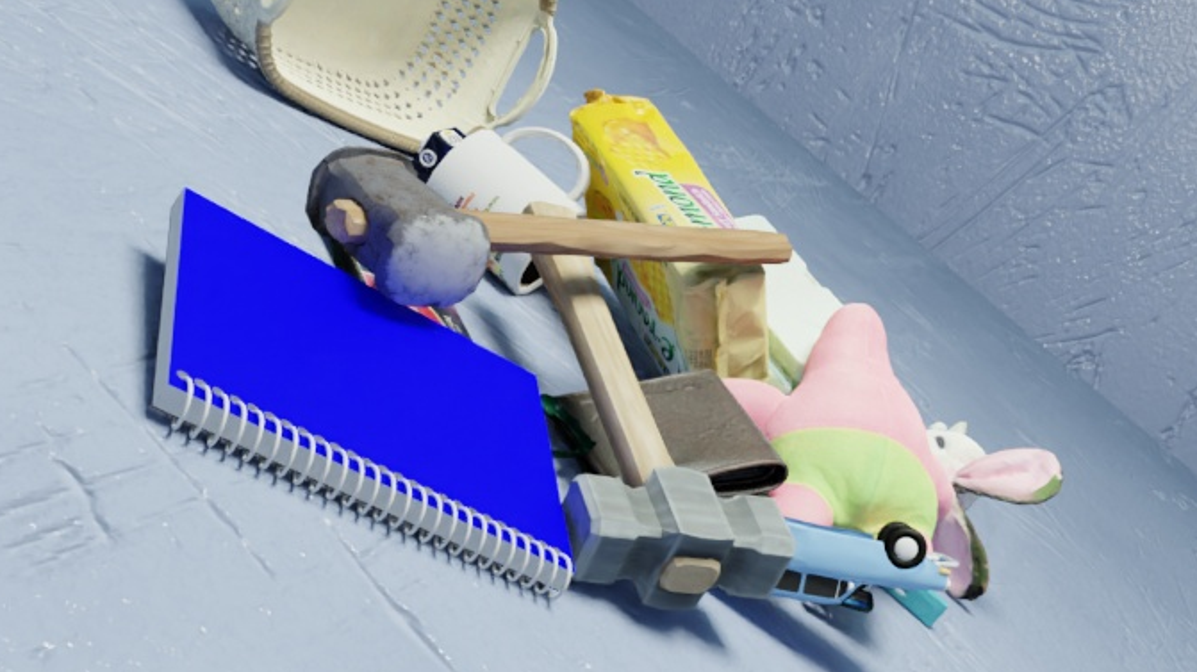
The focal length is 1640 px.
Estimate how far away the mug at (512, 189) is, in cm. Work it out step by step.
Opposite edges: (418, 171), (589, 171)
Physical size across the view ≈ 11.8 cm
Size in the image = 589 - 418 = 171 px
Distance = focal length × physical size / size in the image = 1640 × 11.8 / 171 = 113.2 cm
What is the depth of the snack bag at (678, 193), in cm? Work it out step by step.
Opposite edges: (591, 90), (747, 379)
Physical size across the view ≈ 23.2 cm
Size in the image = √((747 - 591)² + (379 - 90)²) = 328 px
Distance = focal length × physical size / size in the image = 1640 × 23.2 / 328 = 116.0 cm
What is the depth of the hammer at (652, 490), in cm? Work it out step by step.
Opposite edges: (572, 255), (614, 586)
Physical size across the view ≈ 18.9 cm
Size in the image = √((614 - 572)² + (586 - 255)²) = 334 px
Distance = focal length × physical size / size in the image = 1640 × 18.9 / 334 = 92.8 cm
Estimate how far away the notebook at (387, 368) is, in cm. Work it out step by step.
Opposite edges: (161, 301), (565, 519)
Physical size across the view ≈ 21.9 cm
Size in the image = √((565 - 161)² + (519 - 301)²) = 459 px
Distance = focal length × physical size / size in the image = 1640 × 21.9 / 459 = 78.2 cm
